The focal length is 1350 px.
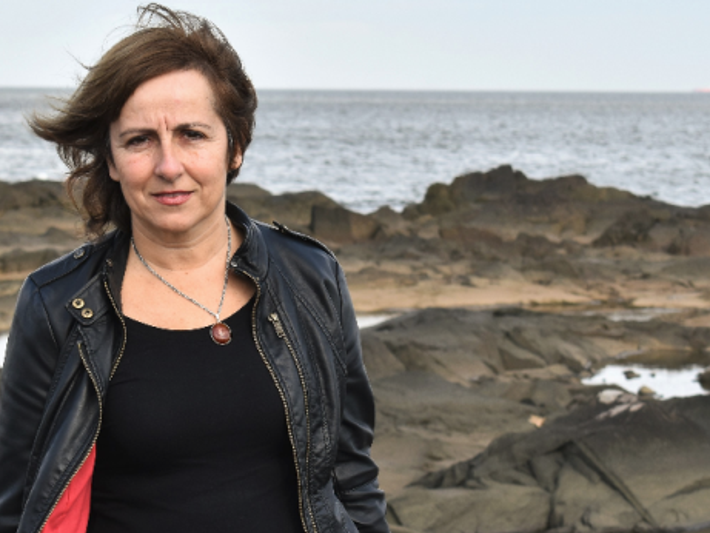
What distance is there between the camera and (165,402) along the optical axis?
242cm

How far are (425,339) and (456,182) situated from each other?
14.8m

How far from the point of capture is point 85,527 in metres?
2.47

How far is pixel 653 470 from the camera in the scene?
8.56m

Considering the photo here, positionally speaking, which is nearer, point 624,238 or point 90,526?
point 90,526

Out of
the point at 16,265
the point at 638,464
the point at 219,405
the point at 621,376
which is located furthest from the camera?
the point at 16,265

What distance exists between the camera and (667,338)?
14820 millimetres

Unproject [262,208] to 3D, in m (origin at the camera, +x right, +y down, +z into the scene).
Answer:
(-1.72, -1.08, 25.25)

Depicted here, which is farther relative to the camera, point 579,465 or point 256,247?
point 579,465

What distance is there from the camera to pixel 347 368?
265 centimetres

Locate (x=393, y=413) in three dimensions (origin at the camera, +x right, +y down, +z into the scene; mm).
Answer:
(298, 1136, 10434)

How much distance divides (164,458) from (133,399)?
0.12 m

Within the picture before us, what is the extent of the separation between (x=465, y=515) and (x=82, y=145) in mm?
5925

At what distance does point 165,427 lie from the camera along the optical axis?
2.41m

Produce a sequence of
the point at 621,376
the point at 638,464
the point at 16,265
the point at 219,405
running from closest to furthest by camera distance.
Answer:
the point at 219,405 → the point at 638,464 → the point at 621,376 → the point at 16,265

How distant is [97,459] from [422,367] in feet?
33.4

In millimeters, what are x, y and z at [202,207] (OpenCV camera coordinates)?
(-287, -112, 2545)

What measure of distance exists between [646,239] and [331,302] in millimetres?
20721

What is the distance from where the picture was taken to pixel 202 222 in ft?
8.45

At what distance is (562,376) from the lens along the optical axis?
12871 millimetres

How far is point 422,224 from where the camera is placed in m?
24.8

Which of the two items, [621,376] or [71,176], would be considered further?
[621,376]

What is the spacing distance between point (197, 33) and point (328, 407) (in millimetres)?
746
